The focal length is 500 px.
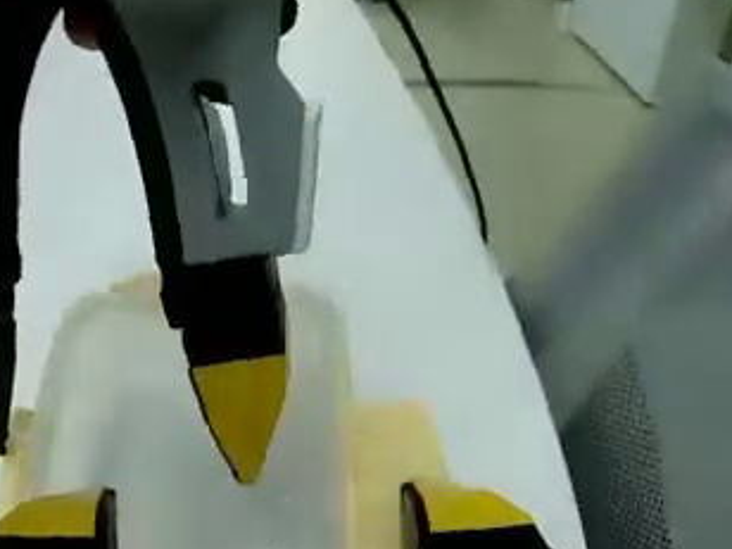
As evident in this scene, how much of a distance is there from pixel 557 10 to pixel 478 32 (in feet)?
3.20

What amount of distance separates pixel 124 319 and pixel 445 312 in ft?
0.57

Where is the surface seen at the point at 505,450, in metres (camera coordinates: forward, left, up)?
(0.225, -0.069, -0.082)

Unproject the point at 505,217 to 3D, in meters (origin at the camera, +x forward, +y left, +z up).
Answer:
(1.550, -0.444, 0.174)

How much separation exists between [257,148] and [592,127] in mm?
2231

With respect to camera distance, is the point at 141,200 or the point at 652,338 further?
the point at 141,200

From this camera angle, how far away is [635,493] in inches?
8.69

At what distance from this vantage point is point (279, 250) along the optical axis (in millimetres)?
96

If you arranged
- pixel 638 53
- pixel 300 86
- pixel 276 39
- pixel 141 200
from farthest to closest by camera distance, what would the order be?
pixel 638 53 > pixel 300 86 > pixel 141 200 > pixel 276 39

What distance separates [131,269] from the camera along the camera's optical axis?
27.1cm

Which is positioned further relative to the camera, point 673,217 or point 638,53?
point 638,53

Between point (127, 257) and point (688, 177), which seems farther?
point (127, 257)

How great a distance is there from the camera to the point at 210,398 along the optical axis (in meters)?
0.11

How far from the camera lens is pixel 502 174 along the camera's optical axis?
5.524 ft

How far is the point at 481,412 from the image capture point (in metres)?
0.24

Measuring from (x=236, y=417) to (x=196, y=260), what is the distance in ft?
0.14

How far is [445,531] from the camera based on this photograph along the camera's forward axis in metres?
0.09

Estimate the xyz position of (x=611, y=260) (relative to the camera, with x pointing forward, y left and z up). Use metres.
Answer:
(0.248, -0.133, 0.006)

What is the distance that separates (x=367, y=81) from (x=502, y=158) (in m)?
1.42

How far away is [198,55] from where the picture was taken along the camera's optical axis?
77 mm

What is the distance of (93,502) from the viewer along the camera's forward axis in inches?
3.38

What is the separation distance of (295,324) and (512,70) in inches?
91.42

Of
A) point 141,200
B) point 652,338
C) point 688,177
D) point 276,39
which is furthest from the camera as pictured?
point 141,200
